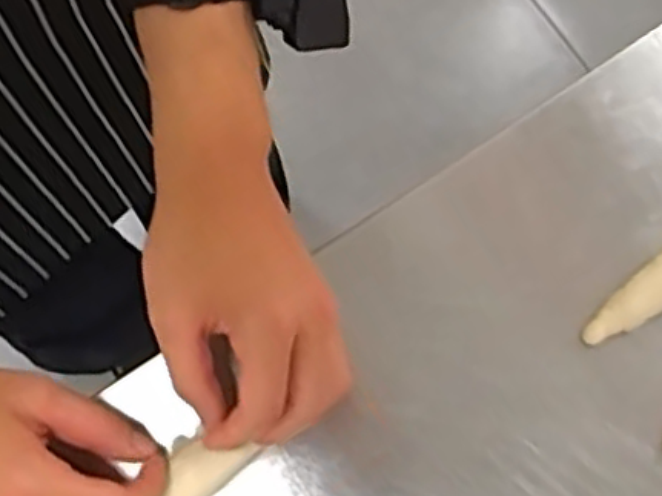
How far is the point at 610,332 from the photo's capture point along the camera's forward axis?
478 mm

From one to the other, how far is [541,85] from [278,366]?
108.8 cm

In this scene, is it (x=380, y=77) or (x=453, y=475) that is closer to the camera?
(x=453, y=475)

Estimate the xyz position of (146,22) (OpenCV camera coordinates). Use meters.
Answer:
(-0.083, -0.102, 0.413)

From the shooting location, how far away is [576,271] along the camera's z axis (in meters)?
0.49

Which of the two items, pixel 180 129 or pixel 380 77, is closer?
pixel 180 129

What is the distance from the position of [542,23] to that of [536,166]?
0.99m

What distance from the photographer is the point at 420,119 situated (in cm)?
136.9

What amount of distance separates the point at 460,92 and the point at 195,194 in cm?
100.9

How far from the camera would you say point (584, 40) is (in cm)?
142.9

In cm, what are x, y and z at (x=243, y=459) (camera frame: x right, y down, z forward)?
(-4.1, 10.1, 44.7)

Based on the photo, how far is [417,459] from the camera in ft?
1.53

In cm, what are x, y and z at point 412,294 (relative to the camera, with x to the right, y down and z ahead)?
(4.4, 2.5, 49.1)

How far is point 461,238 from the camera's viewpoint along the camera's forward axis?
1.633 feet

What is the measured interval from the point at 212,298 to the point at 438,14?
1103mm

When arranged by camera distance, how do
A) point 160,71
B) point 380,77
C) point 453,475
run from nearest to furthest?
point 160,71 → point 453,475 → point 380,77

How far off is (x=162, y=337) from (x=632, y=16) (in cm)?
124.1

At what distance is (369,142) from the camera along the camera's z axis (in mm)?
1387

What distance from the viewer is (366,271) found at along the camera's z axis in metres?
0.49

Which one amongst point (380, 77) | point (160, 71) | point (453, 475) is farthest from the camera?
point (380, 77)

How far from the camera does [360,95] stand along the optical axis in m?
1.40

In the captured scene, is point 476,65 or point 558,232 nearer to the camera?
point 558,232

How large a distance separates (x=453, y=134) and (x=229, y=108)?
96.4cm
